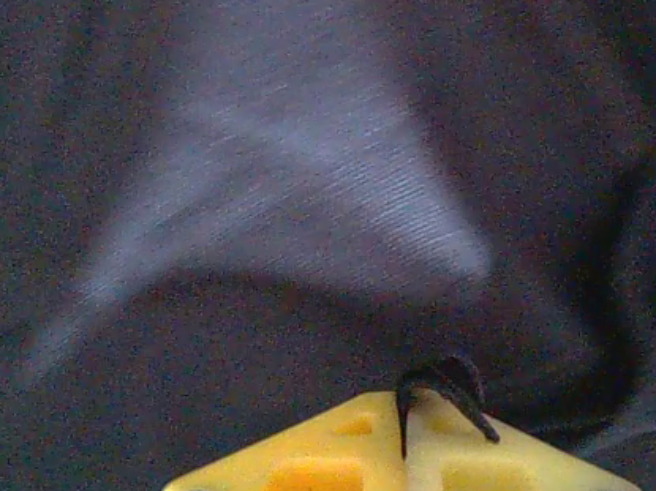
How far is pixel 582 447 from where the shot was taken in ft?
0.420

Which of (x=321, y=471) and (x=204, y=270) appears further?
(x=204, y=270)

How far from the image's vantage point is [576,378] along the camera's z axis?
0.428 feet

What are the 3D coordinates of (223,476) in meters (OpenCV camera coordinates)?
(-0.011, 0.025, 0.071)

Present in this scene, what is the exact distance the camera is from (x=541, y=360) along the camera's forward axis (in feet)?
0.430

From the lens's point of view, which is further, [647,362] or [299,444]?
[647,362]

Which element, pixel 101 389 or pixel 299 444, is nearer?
pixel 299 444

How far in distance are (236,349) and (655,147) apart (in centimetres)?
10.5

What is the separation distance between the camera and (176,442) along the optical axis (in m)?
0.148

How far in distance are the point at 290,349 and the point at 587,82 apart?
0.297 ft

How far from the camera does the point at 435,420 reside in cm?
8.2

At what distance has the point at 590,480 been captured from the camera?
0.216 feet

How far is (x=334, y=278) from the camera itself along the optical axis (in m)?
0.141

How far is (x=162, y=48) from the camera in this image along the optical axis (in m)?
0.147

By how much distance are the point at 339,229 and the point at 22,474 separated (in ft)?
0.309

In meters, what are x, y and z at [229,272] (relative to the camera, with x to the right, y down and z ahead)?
(-0.022, 0.006, 0.145)

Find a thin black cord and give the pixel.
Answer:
[446, 392]
